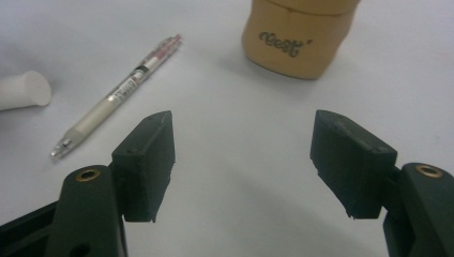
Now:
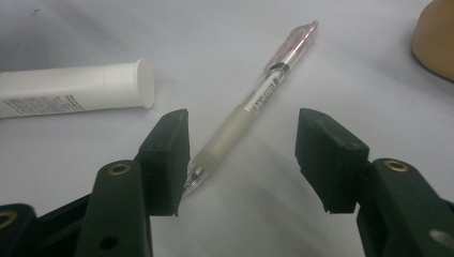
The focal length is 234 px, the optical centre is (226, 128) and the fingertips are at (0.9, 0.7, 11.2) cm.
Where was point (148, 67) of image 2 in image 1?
[41, 76]
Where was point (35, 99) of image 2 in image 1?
out of view
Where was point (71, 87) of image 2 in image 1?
out of view
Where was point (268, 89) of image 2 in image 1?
[126, 84]
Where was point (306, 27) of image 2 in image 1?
[170, 39]
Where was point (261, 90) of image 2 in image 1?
[122, 85]
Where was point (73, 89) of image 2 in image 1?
out of view
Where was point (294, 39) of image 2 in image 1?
[158, 48]
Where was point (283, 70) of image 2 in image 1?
[141, 70]
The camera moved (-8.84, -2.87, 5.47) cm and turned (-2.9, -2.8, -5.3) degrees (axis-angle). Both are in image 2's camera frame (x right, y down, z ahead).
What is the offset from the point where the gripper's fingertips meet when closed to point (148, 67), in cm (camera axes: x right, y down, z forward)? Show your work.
In image 1: (41, 76)
Lens distortion: small
Corrected for the turn = (41, 76) rotated by (2.9, 2.8, 5.3) degrees = (62, 49)
Parallax in x = 62 − 148 = -86 px
Pixels from centre = 62 − 226 = -164 px
Depth = (focal length × move right − pixels from centre × move ahead) ÷ parallax = (234 × (-8.84) − (-164) × 5.47) ÷ (-86) = (-2068.56 − (-897.08)) ÷ (-86) = -1171.48 ÷ (-86) = 13.6 cm
Right of the camera = (x − centre x) × depth ÷ focal length = (148 − 226) × 13.6 ÷ 234 = -4.5 cm
Down from the camera = (y − centre y) × depth ÷ focal length = (67 − 128) × 13.6 ÷ 234 = -3.5 cm
From the fingertips = (right, down, depth) − fingertips = (-4.5, -3.5, 13.6) − (0.9, 0.7, 11.2) = (-5.4, -4.2, 2.4) cm
Between the fingers? no
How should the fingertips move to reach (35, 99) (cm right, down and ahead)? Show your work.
In image 1: out of view, so can't triangulate
Depth ≈ 12.0 cm
Right of the camera = (x − centre x) × depth ÷ focal length = (35 − 226) × 12.0 ÷ 234 = -9.8 cm
Down from the camera = (y − centre y) × depth ÷ focal length = (99 − 128) × 12.0 ÷ 234 = -1.5 cm
From the fingertips = (right, down, depth) − fingertips = (-9.8, -1.5, 12.0) − (0.9, 0.7, 11.2) = (-10.7, -2.2, 0.8) cm
Between the fingers? no
